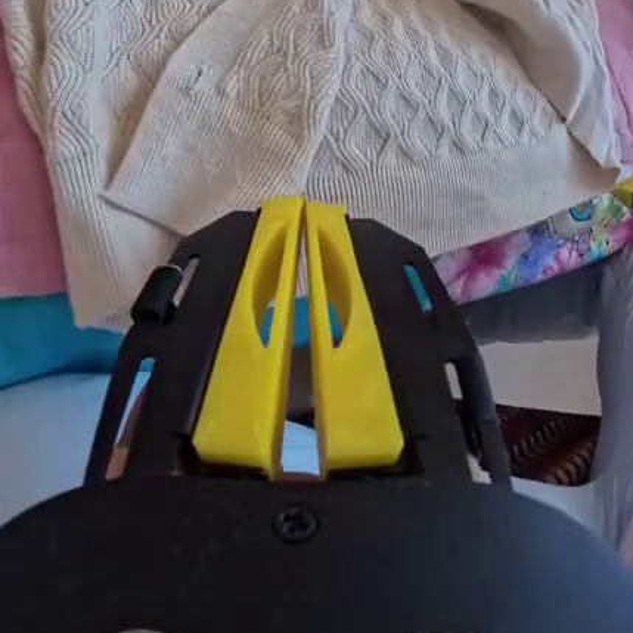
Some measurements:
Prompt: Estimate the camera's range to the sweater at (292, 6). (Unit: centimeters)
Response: The sweater at (292, 6) sits about 16.3 centimeters away.

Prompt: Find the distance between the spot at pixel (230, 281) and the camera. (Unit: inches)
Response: Close to 3.6 inches.

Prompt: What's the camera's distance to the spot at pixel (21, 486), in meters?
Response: The camera is 0.154 meters from the spot at pixel (21, 486).

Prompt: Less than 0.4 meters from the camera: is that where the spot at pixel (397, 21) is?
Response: Yes

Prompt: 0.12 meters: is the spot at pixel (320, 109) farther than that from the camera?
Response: Yes

